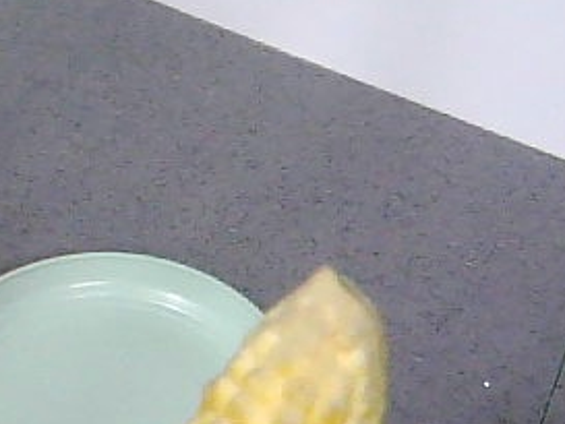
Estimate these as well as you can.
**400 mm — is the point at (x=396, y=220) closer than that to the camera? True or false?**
False.

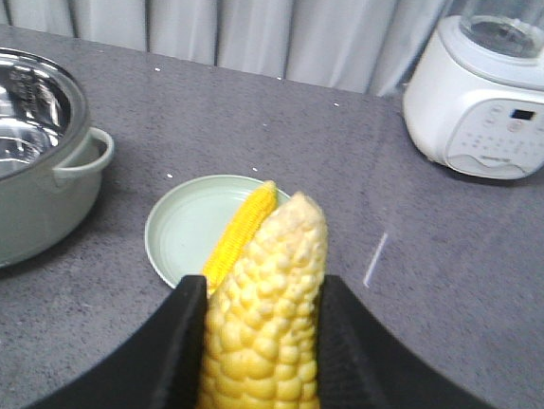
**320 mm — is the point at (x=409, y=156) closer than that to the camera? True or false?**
False.

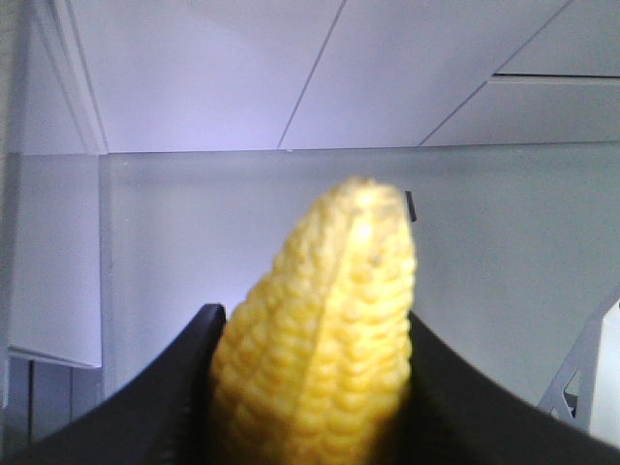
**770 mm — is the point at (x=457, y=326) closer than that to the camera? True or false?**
False.

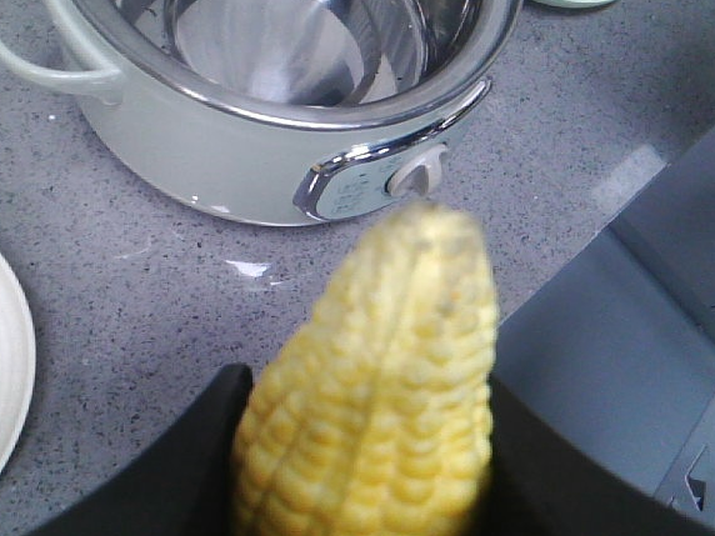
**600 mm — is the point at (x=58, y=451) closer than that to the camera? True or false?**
True.

